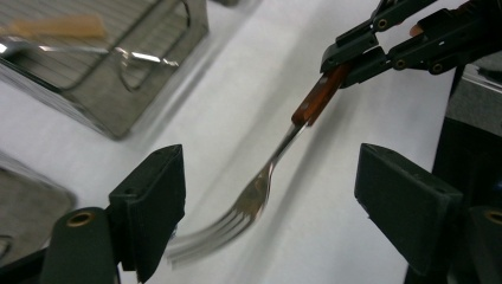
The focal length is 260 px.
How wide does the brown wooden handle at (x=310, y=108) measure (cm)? The brown wooden handle at (x=310, y=108): about 1.2 centimeters.
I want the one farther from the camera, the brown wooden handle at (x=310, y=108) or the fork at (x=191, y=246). That's the fork.
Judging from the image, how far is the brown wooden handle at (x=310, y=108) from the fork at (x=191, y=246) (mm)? The distance is about 130 millimeters.
